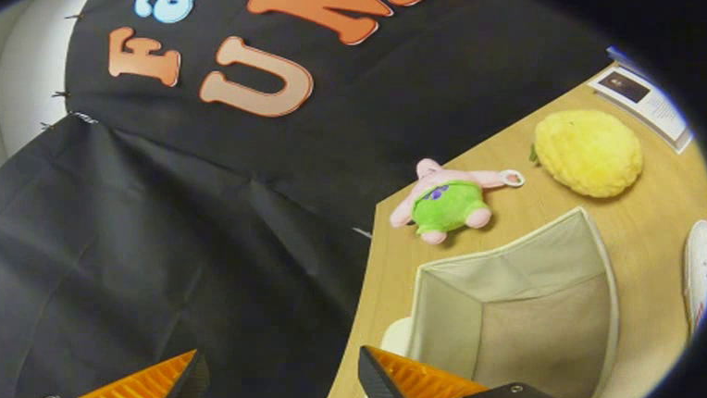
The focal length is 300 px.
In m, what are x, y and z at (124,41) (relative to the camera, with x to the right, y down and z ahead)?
(-0.596, -0.584, 0.581)

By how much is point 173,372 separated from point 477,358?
1.144 ft

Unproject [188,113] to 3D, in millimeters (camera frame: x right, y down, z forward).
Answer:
(-475, -322, 794)

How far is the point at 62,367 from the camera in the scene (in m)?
0.333

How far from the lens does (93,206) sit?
61.6 centimetres

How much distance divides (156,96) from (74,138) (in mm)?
341

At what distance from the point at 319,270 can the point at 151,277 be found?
54.0cm

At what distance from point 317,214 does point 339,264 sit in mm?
211

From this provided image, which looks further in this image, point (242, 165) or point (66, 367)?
point (242, 165)

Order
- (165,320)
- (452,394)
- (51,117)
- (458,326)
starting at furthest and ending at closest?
(51,117)
(165,320)
(458,326)
(452,394)

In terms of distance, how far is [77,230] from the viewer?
1.808ft

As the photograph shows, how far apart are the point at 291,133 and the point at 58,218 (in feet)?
2.366

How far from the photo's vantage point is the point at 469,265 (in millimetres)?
262

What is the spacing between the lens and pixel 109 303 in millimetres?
514

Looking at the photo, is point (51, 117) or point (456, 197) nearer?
point (456, 197)

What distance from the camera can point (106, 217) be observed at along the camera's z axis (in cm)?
62.8

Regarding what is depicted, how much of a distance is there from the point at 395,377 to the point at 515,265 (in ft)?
0.631

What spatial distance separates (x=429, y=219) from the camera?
48.1 centimetres

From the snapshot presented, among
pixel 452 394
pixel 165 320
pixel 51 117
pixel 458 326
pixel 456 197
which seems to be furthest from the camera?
pixel 51 117

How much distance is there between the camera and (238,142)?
34.03 inches

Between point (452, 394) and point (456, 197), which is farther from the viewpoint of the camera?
point (456, 197)

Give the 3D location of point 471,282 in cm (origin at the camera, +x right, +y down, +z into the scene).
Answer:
(12.9, 9.3, 29.3)

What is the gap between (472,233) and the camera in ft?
1.595
